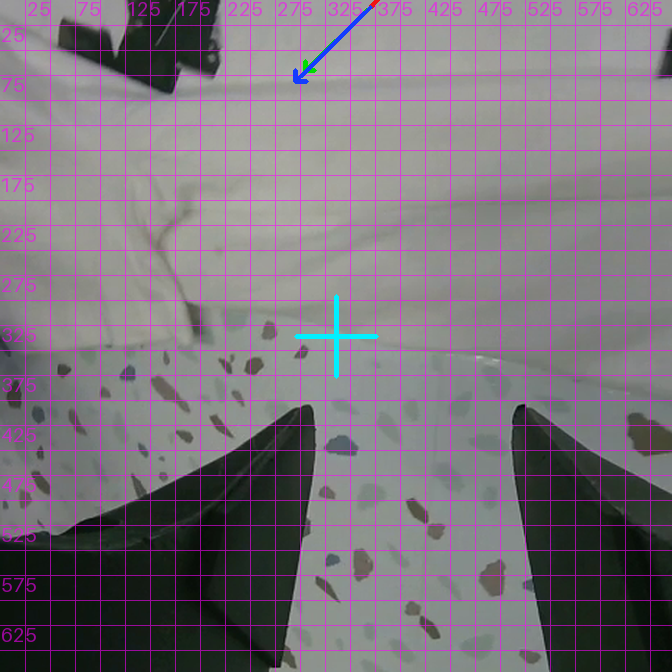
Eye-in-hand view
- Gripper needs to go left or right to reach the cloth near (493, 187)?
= right
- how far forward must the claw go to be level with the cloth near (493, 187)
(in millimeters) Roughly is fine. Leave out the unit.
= 101
